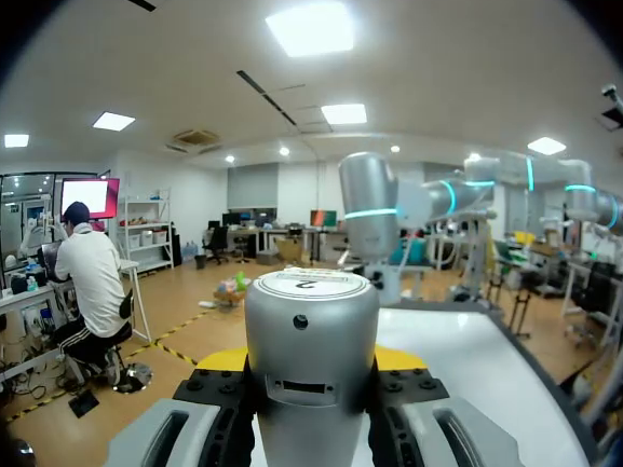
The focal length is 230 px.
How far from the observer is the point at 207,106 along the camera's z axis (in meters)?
2.548

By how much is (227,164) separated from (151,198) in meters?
2.204

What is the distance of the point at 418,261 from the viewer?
157.9 cm

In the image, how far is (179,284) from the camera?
3270mm

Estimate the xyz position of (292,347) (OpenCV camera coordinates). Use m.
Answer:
(-0.006, 0.036, 0.066)

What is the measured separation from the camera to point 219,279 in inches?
143.39

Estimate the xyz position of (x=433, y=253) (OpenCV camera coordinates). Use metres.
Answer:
(2.712, 0.420, 4.572)

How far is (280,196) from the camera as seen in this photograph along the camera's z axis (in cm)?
558.9

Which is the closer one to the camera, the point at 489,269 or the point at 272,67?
the point at 272,67

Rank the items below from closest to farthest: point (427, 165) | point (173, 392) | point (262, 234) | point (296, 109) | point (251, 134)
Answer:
point (173, 392), point (296, 109), point (251, 134), point (427, 165), point (262, 234)

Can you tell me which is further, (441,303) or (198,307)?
(198,307)

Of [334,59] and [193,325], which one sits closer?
[334,59]

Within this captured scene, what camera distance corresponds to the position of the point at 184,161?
4724mm

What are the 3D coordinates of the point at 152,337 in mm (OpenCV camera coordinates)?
(-1516, 945, 1618)

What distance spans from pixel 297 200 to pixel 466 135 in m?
3.978

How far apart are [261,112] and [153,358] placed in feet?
10.839

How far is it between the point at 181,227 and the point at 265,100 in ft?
11.886

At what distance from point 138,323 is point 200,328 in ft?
2.606

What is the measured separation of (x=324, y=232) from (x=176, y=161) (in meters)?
3.855

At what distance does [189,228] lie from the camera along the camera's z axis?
16.525 feet

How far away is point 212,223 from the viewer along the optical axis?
5.720m

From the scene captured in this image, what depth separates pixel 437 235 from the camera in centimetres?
430.9

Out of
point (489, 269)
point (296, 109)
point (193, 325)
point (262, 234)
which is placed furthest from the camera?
point (262, 234)
